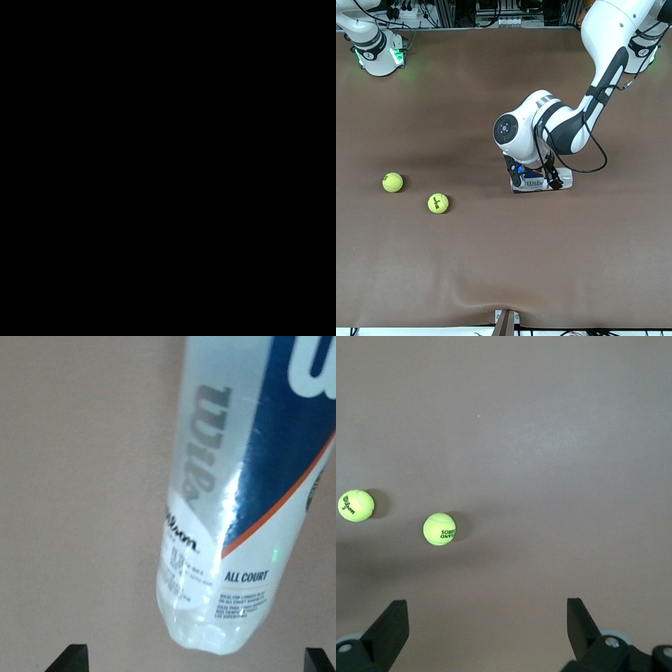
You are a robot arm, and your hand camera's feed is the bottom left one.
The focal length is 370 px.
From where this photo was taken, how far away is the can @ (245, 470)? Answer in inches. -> That's 5.7 inches.
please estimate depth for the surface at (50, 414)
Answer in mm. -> Its depth is about 238 millimeters.
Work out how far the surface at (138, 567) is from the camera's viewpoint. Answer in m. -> Its depth is about 0.286 meters.
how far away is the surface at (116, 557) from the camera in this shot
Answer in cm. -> 28.6 centimeters from the camera.
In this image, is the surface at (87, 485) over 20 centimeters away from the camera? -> yes
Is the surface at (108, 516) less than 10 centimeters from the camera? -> no
